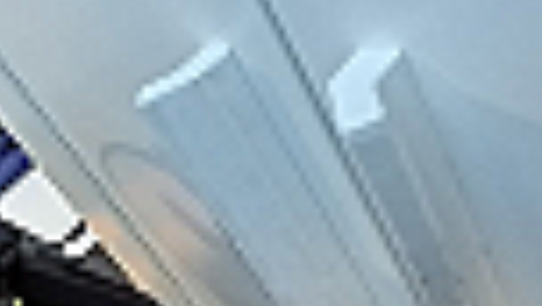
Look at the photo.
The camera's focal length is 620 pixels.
**Question:** If you measured from the camera, how much farther would pixel (196, 252) be than pixel (82, 103)?
**Answer:** 59 mm

**Question:** What distance separates pixel (24, 202) from pixel (181, 231)?
**Answer:** 969 mm

**Question:** I'm trying to figure out how much farther back pixel (24, 202) is than pixel (17, 74). Any idea?
**Answer:** 871 mm

**Question:** Is pixel (181, 231) in excess of 200 mm from the lens?
**Answer:** yes

**Question:** Length of the straight line joining pixel (17, 74) and pixel (82, 103)?
**Answer:** 67 mm

